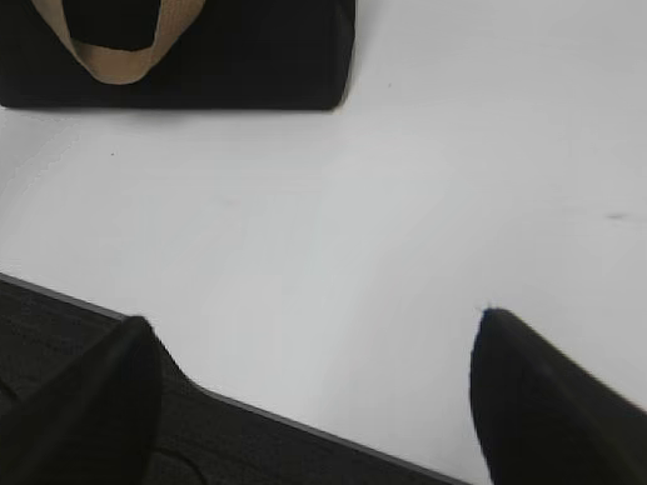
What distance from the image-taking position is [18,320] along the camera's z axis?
1185 mm

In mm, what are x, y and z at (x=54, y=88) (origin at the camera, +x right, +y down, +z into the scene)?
(-187, -107, 429)

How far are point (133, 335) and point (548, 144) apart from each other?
36.9cm

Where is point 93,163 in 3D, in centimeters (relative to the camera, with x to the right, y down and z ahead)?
(-15.7, -5.4, 42.1)

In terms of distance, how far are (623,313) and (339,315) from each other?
162 millimetres

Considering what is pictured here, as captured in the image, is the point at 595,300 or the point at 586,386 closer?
the point at 586,386

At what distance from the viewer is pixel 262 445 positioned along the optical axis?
1.031 meters

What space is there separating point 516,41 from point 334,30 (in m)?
0.159

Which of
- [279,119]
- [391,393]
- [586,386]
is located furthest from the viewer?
[279,119]

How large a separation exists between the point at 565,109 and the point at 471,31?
0.097 m

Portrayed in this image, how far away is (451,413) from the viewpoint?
1.080ft

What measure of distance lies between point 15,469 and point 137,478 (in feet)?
0.135

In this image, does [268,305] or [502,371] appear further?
[268,305]

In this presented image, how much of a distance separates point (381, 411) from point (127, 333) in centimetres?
24.5

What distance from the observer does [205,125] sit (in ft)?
1.421

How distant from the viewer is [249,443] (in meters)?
1.030

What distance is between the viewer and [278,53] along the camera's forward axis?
392 millimetres

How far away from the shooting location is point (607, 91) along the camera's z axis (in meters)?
0.435

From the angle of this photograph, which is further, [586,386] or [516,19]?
[516,19]

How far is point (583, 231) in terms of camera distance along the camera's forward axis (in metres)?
0.381

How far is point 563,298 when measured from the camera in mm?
359

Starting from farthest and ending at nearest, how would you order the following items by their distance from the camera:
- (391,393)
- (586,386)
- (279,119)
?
1. (279,119)
2. (391,393)
3. (586,386)

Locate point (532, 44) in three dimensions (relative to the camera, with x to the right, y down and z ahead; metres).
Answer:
(0.156, -0.148, 0.460)
